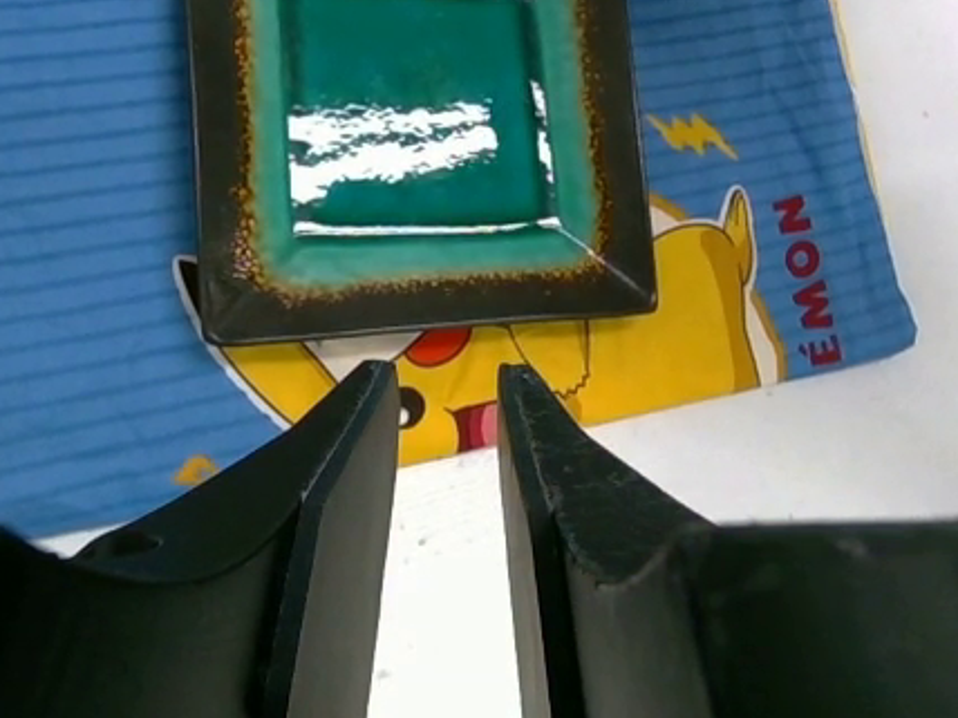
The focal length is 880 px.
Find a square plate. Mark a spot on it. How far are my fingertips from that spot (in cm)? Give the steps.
Where the fingertips would meet: pixel (441, 378), depth ≈ 14.9 cm
Square plate: pixel (417, 115), depth ≈ 39.7 cm
Forward = object depth - fingertip depth = 39.7 - 14.9 = 24.8 cm
Right of the fingertips ≈ -2.1 cm
Down from the fingertips ≈ -9.2 cm
Distance = √(forward² + right² + down²) = √(24.8² + (-2.1)² + (-9.2)²) = 26.5 cm
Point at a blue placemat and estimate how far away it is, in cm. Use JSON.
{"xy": [14, 52], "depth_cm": 34.7}
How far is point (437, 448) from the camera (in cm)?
38.3
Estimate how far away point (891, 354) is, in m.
0.473
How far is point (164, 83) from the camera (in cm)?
36.6
